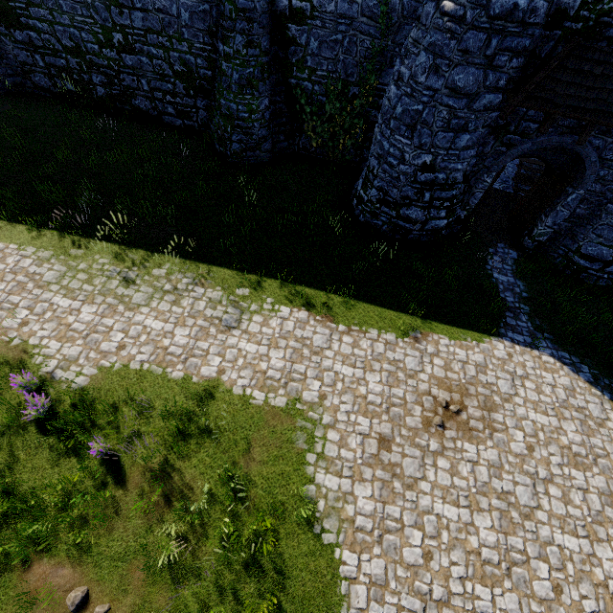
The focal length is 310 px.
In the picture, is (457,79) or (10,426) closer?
(10,426)

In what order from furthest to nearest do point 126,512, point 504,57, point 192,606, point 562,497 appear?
point 504,57 → point 562,497 → point 126,512 → point 192,606

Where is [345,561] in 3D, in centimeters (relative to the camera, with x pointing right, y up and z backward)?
(79, -520, -625)

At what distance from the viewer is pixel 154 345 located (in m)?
8.38

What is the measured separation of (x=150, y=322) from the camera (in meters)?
8.78

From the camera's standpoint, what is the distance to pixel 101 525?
6117 millimetres

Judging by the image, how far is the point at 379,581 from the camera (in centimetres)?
614

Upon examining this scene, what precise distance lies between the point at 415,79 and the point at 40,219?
41.5 feet

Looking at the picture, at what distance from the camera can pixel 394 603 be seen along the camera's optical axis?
19.6ft

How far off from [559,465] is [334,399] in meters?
5.95

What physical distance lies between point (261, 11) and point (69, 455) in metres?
14.5

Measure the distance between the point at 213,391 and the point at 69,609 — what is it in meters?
4.38

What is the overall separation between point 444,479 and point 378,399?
7.57ft

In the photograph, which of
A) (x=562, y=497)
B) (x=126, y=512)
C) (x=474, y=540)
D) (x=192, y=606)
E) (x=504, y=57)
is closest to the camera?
(x=192, y=606)

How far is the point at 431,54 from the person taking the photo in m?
8.24

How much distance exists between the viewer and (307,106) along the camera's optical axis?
42.9 feet

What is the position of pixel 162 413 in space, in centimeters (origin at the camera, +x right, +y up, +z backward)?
(-349, -258, -741)

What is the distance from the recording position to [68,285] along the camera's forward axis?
9.14 metres

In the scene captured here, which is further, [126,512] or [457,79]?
[457,79]

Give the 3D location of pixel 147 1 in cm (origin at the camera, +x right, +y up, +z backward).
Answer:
(-594, 1143, -1148)

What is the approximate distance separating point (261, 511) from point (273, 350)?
150 inches

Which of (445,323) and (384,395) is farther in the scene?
(445,323)

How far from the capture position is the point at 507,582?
6367mm
